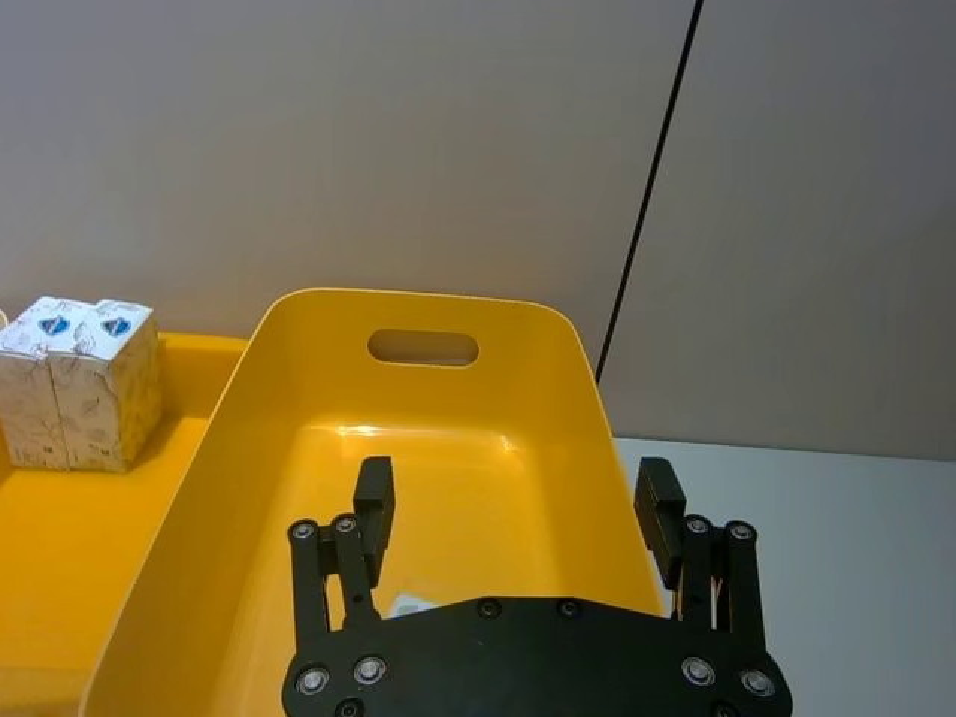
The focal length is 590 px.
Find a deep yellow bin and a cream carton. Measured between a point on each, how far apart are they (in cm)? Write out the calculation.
Deep yellow bin: at (513, 501), depth: about 42.0 cm
Cream carton: at (108, 387), depth: about 35.0 cm
Gap in the image plane: about 26.1 cm
Depth gap = 42.0 - 35.0 = 7.0 cm
Total distance = sqrt(gap in the image plane^2 + depth gap^2) = sqrt(26.1^2 + 7.0^2) = 27.0 cm
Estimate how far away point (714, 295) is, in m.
0.411
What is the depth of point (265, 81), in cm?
32.9
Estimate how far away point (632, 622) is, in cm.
11.8
